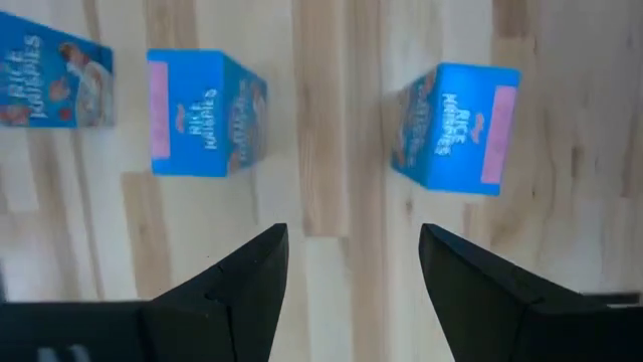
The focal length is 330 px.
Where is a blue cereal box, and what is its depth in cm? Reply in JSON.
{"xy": [458, 102], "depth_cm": 17.8}
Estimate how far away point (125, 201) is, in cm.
31.9
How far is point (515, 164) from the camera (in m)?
0.300
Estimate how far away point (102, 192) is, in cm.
31.8
